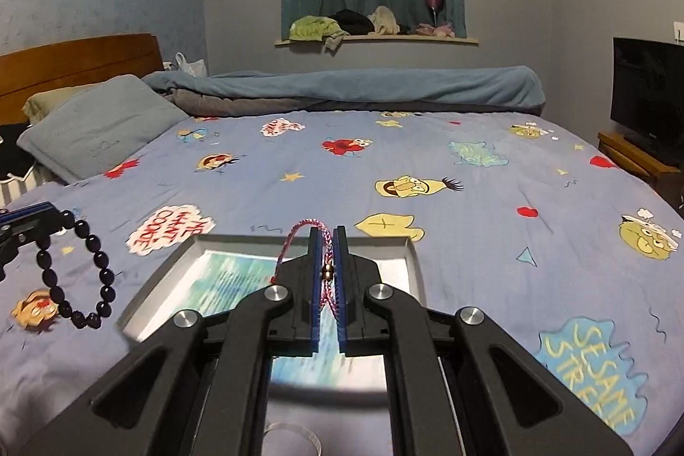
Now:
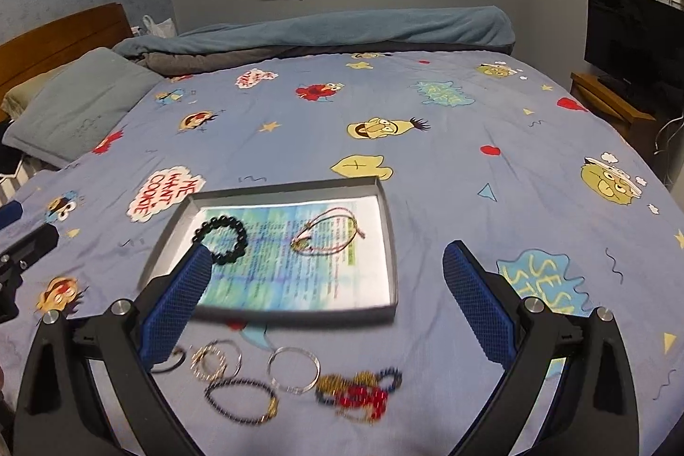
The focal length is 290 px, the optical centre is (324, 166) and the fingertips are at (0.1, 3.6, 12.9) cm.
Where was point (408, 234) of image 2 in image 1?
[440, 300]
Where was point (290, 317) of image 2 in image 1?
[293, 389]
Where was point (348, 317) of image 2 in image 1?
[364, 396]
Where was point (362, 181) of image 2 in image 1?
[391, 241]
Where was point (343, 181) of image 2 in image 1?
[369, 240]
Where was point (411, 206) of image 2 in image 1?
[444, 270]
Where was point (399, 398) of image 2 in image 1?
out of view
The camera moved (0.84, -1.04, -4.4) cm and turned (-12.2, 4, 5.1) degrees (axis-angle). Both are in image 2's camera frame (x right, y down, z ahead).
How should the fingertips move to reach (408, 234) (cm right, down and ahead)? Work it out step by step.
Match in image 1: (440, 300)
Lens distortion: too large to triangulate
Depth: about 33.2 cm
Right of the camera: about 10.1 cm
Down from the camera: about 8.2 cm
Offset = (right, down, depth) - fingertips = (10.1, 8.2, 33.2) - (0.1, 3.6, 12.9) = (10.0, 4.6, 20.3) cm
Between the fingers? no
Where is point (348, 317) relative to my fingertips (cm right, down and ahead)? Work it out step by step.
Match in image 1: (364, 396)
Lens distortion: too large to triangulate
Depth: about 24.0 cm
Right of the camera: about 2.2 cm
Down from the camera: about 13.9 cm
Offset = (right, down, depth) - fingertips = (2.2, 13.9, 24.0) - (0.1, 3.6, 12.9) = (2.1, 10.3, 11.1) cm
Between the fingers? no
